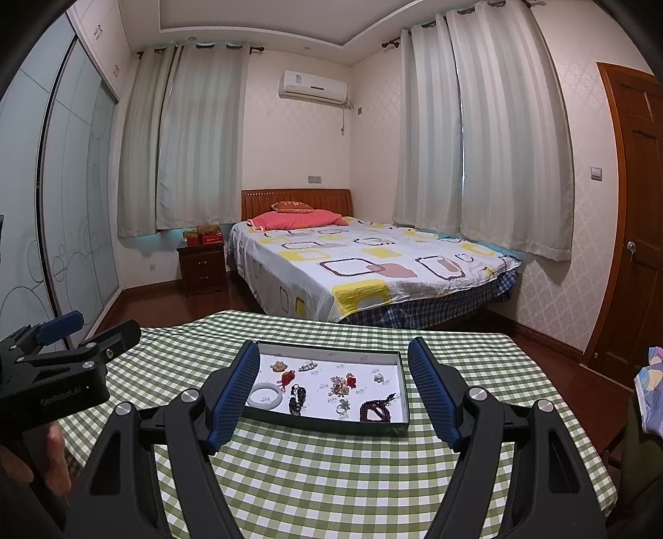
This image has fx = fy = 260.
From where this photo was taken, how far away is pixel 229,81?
1.932 m
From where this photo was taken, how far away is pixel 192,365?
0.506 m
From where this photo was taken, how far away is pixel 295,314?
1.040 m
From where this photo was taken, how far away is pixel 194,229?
2.214 m
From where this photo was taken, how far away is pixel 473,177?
1.603 m
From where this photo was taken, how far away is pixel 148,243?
2.100 m
